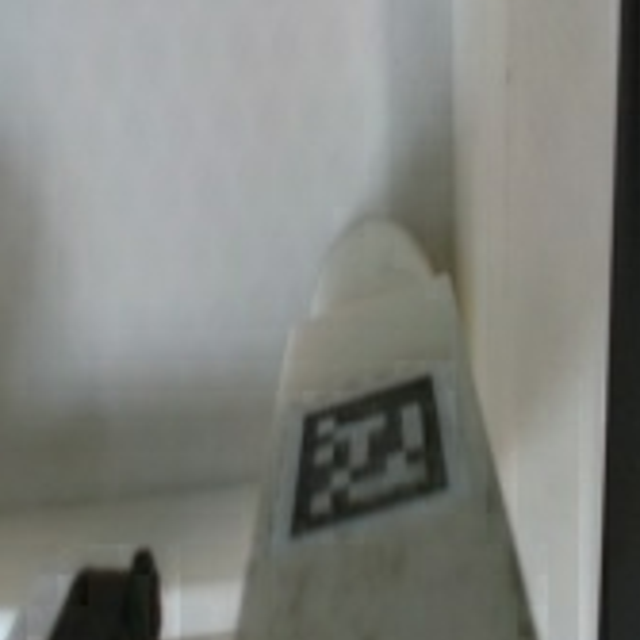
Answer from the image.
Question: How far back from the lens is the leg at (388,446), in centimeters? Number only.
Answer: 8.6

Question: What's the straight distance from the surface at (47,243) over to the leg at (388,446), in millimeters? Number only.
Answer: 100

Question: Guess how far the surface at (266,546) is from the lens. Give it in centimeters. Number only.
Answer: 8.1

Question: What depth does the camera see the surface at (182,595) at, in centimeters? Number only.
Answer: 13.6

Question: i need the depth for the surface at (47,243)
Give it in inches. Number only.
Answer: 5.9

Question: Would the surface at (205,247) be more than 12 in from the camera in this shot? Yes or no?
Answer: No

